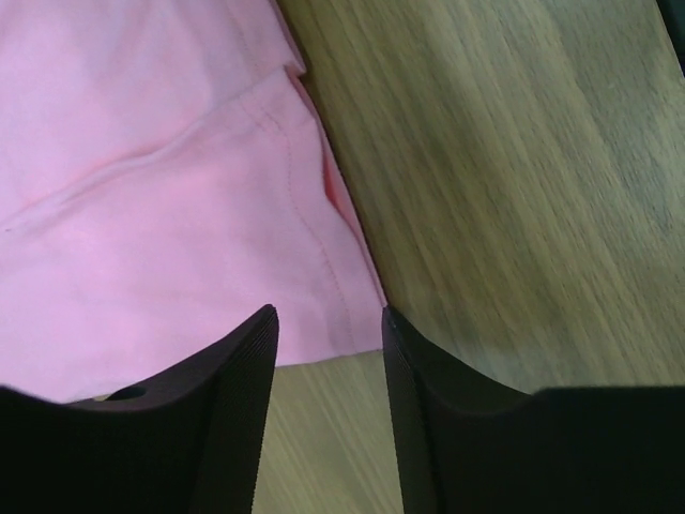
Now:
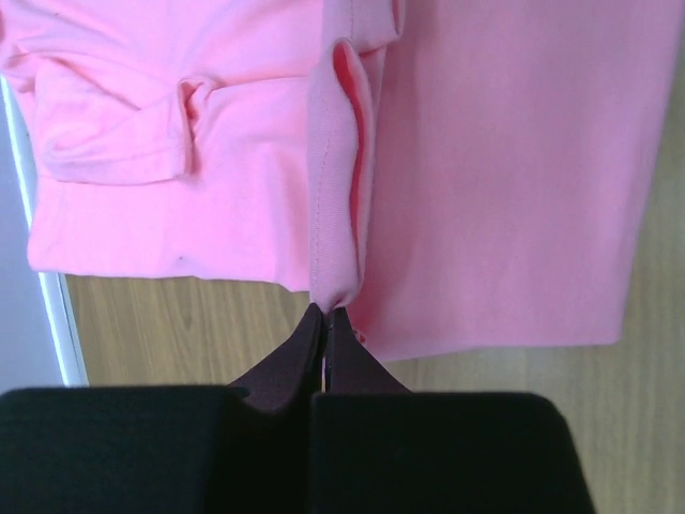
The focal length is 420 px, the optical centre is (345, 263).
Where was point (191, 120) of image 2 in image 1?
out of view
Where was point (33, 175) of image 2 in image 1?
out of view
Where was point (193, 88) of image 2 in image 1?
out of view
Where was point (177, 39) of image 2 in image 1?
out of view
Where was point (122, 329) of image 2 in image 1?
out of view
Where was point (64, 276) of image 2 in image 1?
out of view
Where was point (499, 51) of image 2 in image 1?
out of view
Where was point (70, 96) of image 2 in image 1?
out of view
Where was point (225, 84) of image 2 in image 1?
out of view
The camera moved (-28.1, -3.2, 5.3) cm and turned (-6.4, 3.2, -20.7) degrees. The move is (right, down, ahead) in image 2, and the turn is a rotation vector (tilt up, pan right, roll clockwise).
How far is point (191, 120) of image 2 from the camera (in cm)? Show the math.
Match in image 1: out of view, so can't triangulate
Estimated depth ≈ 25.0 cm
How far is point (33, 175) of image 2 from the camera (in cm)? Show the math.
Match in image 1: out of view, so can't triangulate
Estimated depth ≈ 36.2 cm
